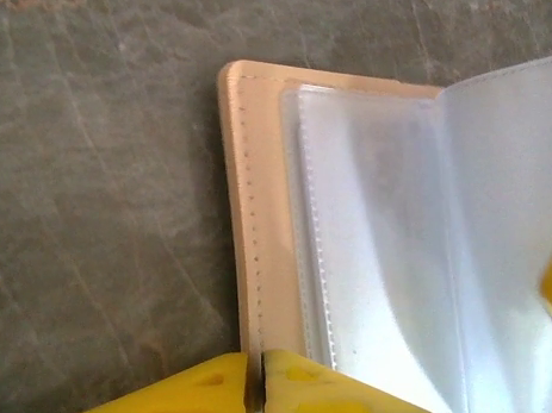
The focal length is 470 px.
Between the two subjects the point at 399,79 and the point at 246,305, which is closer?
the point at 246,305

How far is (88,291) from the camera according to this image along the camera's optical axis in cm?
8.0

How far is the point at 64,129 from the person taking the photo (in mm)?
80

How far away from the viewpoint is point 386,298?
0.117 m

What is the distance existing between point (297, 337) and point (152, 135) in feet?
0.169

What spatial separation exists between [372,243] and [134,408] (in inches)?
2.68

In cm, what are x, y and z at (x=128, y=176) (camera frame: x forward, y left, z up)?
(8.6, 2.7, 0.6)

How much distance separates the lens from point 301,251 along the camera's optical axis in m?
0.103

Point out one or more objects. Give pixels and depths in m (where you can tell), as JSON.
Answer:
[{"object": "clear sleeves", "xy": [380, 251]}, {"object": "card holder", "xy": [252, 216], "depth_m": 0.096}]

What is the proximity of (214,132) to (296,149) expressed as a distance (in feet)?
0.063

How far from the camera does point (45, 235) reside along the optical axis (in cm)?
7.6

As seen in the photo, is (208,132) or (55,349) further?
(208,132)

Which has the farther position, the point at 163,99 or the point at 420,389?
the point at 420,389

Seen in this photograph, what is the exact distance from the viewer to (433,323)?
0.127 m

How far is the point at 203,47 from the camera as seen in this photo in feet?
0.321

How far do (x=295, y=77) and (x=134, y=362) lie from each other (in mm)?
69

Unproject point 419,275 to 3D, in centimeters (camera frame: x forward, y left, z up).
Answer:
(12.5, -3.8, -1.8)

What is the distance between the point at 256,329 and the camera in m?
0.094
